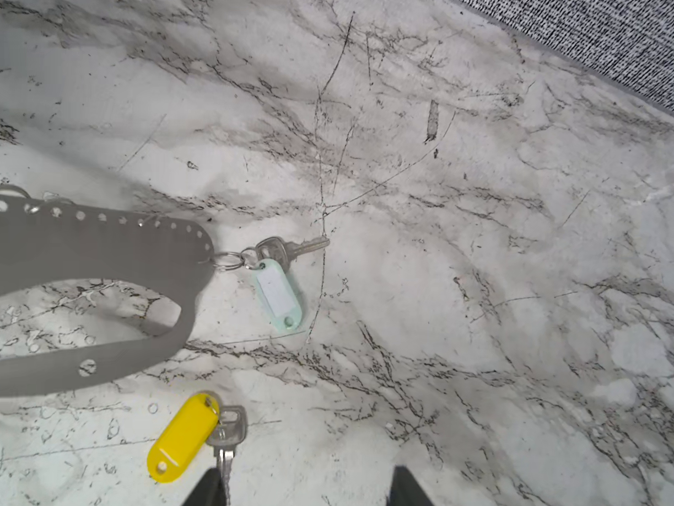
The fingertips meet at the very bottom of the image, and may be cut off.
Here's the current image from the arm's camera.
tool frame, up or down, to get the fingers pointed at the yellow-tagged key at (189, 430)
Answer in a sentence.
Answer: For pointing at the yellow-tagged key at (189, 430), the required vertical shift in the gripper's own frame is down.
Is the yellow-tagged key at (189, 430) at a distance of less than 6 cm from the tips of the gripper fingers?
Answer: No.
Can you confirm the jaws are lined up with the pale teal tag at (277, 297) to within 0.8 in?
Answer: No.
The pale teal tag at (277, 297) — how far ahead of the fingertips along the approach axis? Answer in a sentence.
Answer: Along the tool axis, the pale teal tag at (277, 297) sits beyond the tool tip by 15.1 cm.
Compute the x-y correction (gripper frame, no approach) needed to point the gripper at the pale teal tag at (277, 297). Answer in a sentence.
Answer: The sideways and vertical offset from the gripper's axis to the pale teal tag at (277, 297) is 2.0 cm left and 3.3 cm down.
